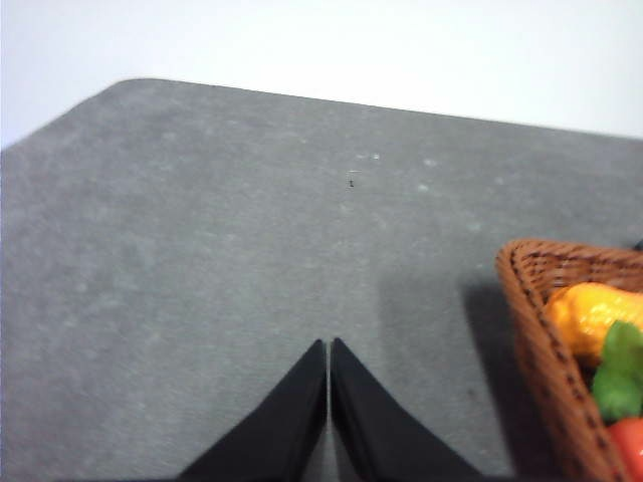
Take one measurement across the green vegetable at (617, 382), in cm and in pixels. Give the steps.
True size ~ 4.6 cm
Edges: (617, 321), (617, 419)
Apparent size = 419 - 321 = 98 px
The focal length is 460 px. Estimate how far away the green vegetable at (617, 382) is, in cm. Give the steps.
Depth = focal length * true size / apparent size = 460 * 4.6 / 98 = 21.6 cm
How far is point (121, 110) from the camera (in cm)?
58.2
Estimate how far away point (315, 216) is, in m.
0.420
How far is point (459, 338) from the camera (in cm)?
30.8
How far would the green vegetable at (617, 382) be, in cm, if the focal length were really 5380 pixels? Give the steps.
Depth = focal length * true size / apparent size = 5380 * 4.6 / 98 = 252.5 cm
